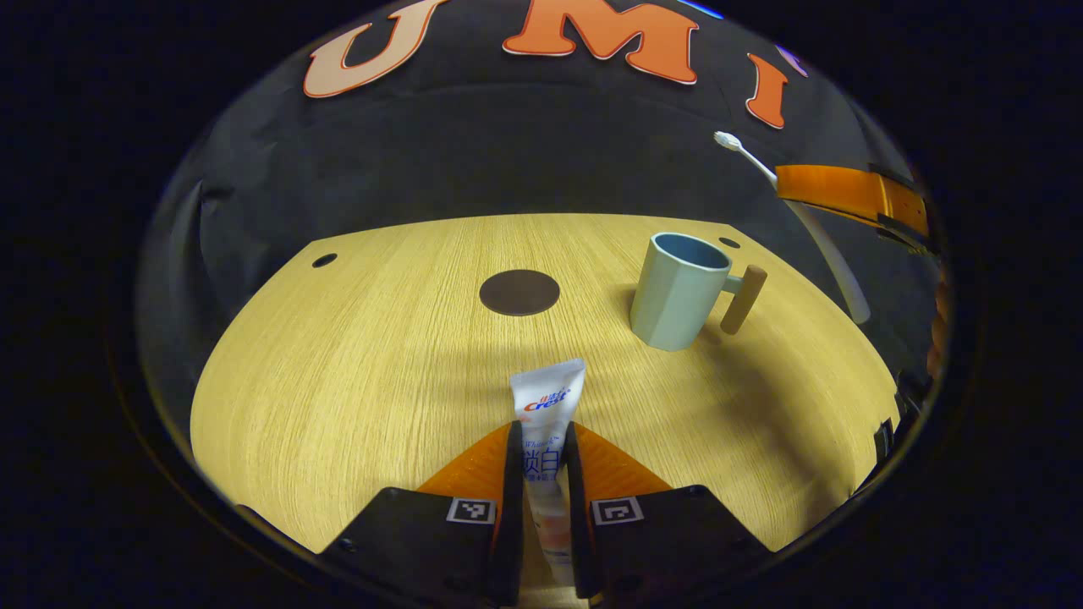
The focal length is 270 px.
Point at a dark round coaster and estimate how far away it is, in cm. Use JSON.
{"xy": [519, 293], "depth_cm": 30.8}
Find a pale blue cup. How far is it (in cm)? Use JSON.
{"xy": [677, 291], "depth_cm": 20.8}
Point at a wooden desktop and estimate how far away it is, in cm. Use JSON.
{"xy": [356, 372], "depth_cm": 21.2}
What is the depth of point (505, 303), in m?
0.294
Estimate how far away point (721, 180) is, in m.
0.413
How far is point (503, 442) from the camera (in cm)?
11.4
